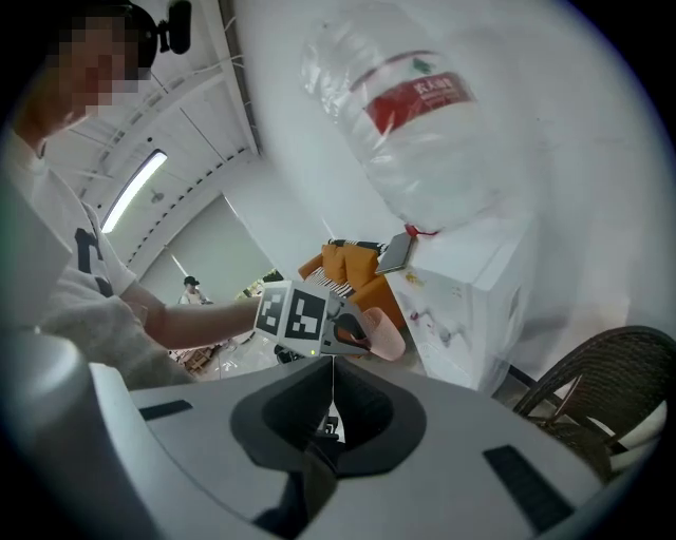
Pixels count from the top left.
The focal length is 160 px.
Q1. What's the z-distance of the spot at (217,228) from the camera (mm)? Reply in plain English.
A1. The spot at (217,228) appears at a camera distance of 2700 mm.

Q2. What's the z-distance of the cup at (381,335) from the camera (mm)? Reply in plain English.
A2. The cup at (381,335) appears at a camera distance of 269 mm.

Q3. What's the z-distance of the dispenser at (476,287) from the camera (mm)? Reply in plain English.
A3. The dispenser at (476,287) appears at a camera distance of 178 mm.

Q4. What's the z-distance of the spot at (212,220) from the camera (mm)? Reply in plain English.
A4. The spot at (212,220) appears at a camera distance of 2642 mm.

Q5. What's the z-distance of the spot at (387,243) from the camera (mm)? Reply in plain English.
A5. The spot at (387,243) appears at a camera distance of 1003 mm.

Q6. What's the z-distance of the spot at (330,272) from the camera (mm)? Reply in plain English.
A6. The spot at (330,272) appears at a camera distance of 1728 mm.

